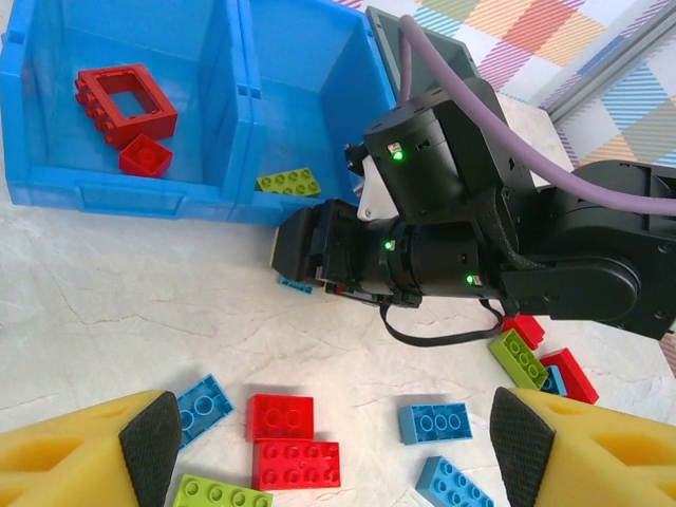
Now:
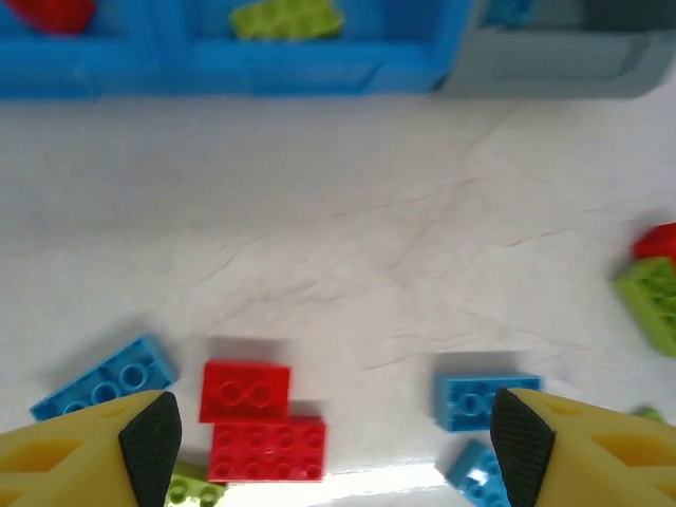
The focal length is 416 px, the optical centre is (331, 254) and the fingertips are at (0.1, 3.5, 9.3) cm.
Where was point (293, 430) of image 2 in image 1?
[317, 445]
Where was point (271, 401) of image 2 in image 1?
[301, 423]
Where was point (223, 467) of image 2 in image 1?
[271, 477]
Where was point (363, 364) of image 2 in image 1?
[351, 404]
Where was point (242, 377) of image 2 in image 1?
[280, 405]
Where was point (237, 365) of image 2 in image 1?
[276, 397]
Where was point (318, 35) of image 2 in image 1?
[308, 195]
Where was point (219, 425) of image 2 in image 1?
[266, 442]
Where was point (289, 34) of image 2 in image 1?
[292, 194]
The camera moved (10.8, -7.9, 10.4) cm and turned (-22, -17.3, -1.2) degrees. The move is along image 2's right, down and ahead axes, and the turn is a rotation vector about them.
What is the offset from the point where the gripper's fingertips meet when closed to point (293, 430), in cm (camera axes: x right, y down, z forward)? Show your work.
Same point in image 1: (317, 445)
Lens distortion: small
With the camera's turn undone = (317, 445) rotated by (22, 17.3, 1.2) degrees = (440, 276)
Shift in y = 276 − 430 = -154 px
Pixels from centre = 276 − 254 = 22 px
Depth = (focal length × move down − pixels from centre × move ahead) ÷ shift = (416 × (-7.9) − 22 × 10.4) ÷ (-154) = (-3286.4 − 228.8) ÷ (-154) = -3515.2 ÷ (-154) = 22.8 cm
Right of the camera = (x − centre x) × depth ÷ focal length = (293 − 331) × 22.8 ÷ 416 = -2.1 cm
Down from the camera = (y − centre y) × depth ÷ focal length = (430 − 254) × 22.8 ÷ 416 = 9.6 cm
Offset = (right, down, depth) − fingertips = (-2.1, 9.6, 22.8) − (0.1, 3.5, 9.3) = (-2.2, 6.1, 13.5) cm
If I closed now, would that point be between the fingertips? no
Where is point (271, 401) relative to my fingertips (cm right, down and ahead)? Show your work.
Same point in image 1: (301, 423)
Lens distortion: small
With the camera's turn undone = (301, 423) rotated by (22, 17.3, 1.2) degrees = (426, 256)
Shift in x = 426 − 271 = 155 px
Pixels from centre = 426 − 331 = 95 px
Depth = (focal length × move right − pixels from centre × move ahead) ÷ shift = (416 × 10.8 − 95 × 10.4) ÷ 155 = (4492.8 − 988) ÷ 155 = 3504.8 ÷ 155 = 22.6 cm
Right of the camera = (x − centre x) × depth ÷ focal length = (271 − 331) × 22.6 ÷ 416 = -3.3 cm
Down from the camera = (y − centre y) × depth ÷ focal length = (401 − 254) × 22.6 ÷ 416 = 8.0 cm
Offset = (right, down, depth) − fingertips = (-3.3, 8.0, 22.6) − (0.1, 3.5, 9.3) = (-3.4, 4.5, 13.3) cm
If I closed now, would that point be between the fingertips? no
